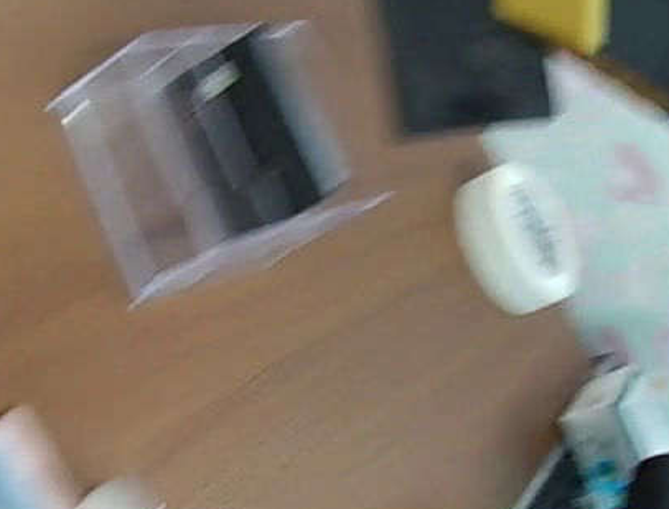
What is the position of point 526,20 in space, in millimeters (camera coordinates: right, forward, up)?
(56, 191, 71)

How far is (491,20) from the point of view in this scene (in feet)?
0.659

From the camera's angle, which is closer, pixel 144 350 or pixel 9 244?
pixel 9 244

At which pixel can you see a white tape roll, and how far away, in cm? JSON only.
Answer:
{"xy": [514, 236], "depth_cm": 49.9}

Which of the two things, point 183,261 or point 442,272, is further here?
point 442,272

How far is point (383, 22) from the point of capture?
0.683 feet

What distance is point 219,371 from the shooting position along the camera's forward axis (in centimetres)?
30.2

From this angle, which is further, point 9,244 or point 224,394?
point 224,394

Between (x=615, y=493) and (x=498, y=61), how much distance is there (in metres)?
0.413

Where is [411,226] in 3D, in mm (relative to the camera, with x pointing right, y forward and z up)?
(51, 464, 19)

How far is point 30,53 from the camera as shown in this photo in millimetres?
295

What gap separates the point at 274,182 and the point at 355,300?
0.115 m

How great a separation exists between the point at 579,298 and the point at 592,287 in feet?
0.062

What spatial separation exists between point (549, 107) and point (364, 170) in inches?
9.96

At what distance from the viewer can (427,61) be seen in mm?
208

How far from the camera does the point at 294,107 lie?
0.301 metres

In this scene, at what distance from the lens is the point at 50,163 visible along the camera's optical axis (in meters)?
0.280

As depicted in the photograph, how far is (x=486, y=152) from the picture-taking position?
61.2 centimetres
